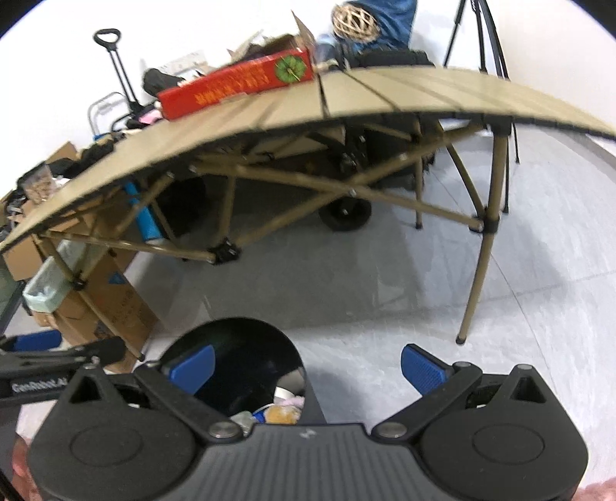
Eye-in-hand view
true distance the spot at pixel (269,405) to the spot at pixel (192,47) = 1.45 meters.
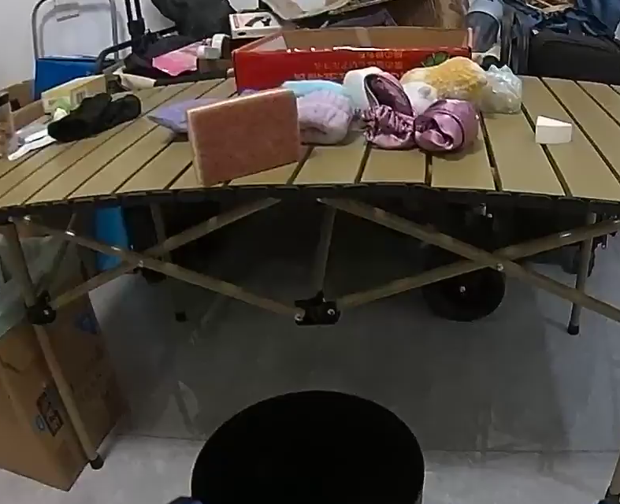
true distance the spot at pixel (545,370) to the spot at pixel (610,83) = 0.61 meters.
